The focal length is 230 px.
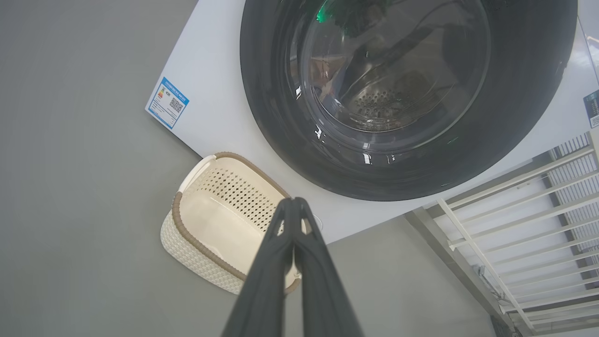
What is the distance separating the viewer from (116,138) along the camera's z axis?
43.5 cm

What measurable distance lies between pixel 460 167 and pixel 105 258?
1.889ft

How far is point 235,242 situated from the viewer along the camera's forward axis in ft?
1.660

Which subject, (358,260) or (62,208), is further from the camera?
(358,260)

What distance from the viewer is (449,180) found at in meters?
0.388

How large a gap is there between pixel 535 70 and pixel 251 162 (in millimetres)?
466

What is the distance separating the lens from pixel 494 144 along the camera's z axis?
341mm

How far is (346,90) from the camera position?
399 millimetres

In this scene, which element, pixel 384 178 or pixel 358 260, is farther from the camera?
pixel 358 260

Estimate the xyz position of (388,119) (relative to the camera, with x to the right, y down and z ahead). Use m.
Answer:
(0.160, -0.077, 0.411)

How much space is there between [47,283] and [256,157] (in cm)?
36.0

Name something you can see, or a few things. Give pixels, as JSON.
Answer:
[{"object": "white railing", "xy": [538, 211]}]

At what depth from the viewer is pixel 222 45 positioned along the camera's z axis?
1.223 feet

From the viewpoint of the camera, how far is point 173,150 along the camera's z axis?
51.0 centimetres

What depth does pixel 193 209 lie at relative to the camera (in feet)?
1.558

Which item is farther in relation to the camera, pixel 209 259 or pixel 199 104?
pixel 199 104

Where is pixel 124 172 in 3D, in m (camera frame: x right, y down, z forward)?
(-0.321, 0.018, 0.417)

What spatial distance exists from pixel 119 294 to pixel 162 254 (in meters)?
0.081
